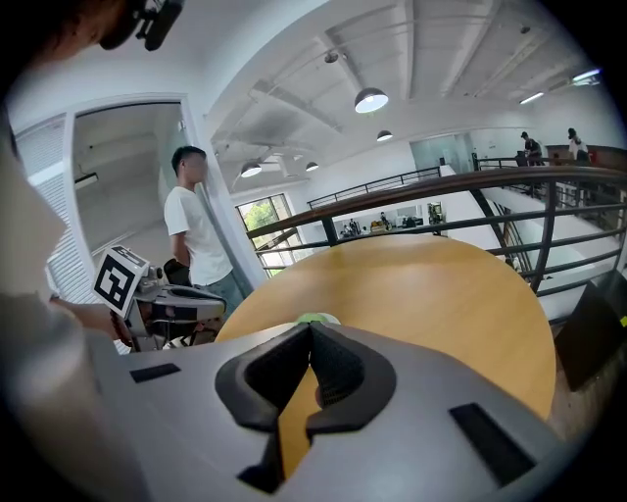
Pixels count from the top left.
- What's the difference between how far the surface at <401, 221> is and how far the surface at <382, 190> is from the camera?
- approx. 15.6 ft
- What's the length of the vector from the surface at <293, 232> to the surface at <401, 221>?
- approx. 14.9 ft
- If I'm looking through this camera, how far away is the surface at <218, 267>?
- approx. 3.0 ft
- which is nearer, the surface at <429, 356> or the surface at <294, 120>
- the surface at <429, 356>
